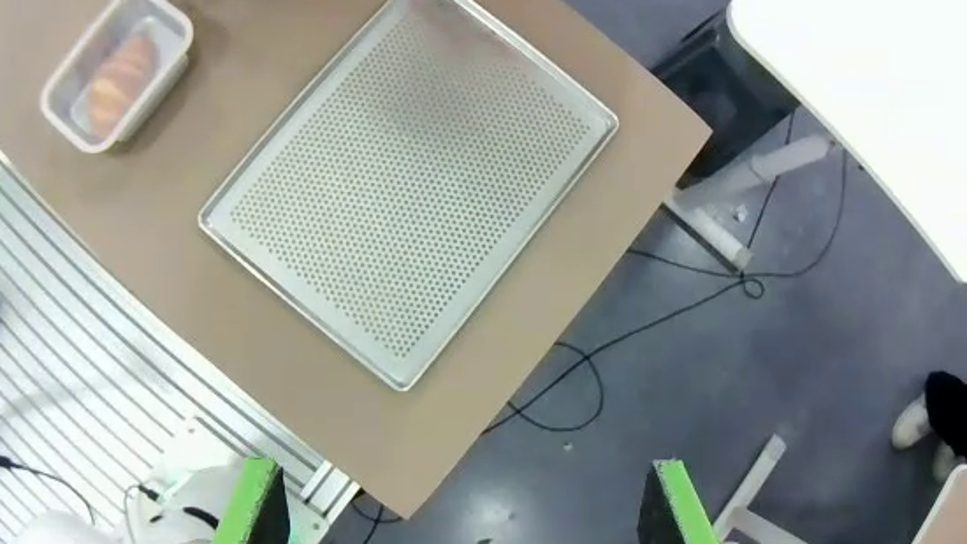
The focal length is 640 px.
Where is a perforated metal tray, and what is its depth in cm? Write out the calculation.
Location: (414, 171)
Opposite edges: (297, 310), (519, 37)
Apparent span = √((519 - 297)² + (310 - 37)²) = 352 px
Real span ≈ 40.9 cm
Depth = focal length × real span / apparent span = 640 × 40.9 / 352 = 74.4 cm
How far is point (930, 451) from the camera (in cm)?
173.5
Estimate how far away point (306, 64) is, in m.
0.700
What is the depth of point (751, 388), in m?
1.672
